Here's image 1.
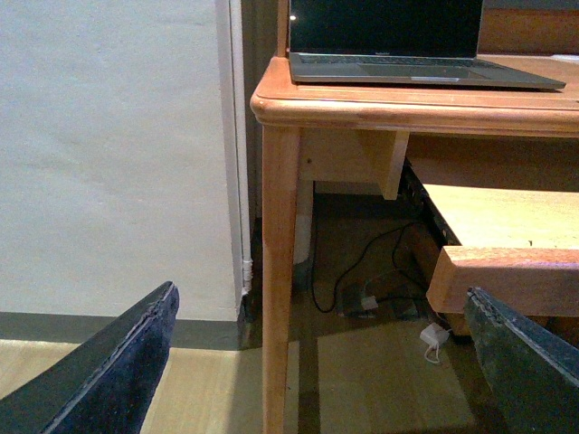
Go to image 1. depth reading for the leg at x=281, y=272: 0.451 m
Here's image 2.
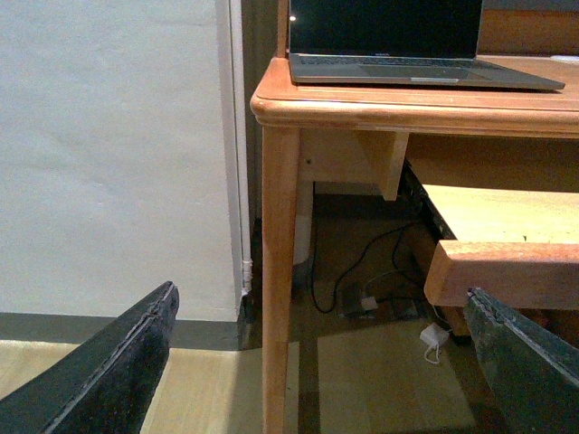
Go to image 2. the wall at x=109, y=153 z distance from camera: 0.684 m
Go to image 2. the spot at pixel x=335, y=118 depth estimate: 0.328 m
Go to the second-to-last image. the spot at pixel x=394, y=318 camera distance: 1.101 m
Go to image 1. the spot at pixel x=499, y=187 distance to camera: 0.354 m
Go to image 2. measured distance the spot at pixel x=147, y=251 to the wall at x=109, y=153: 0.232 m
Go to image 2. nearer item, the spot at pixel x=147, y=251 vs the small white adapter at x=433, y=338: the spot at pixel x=147, y=251
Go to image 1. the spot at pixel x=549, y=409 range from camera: 0.073 m
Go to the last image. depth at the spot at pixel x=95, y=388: 0.065 m
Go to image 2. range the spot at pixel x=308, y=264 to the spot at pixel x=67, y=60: 0.807 m
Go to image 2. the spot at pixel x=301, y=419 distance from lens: 0.826 m
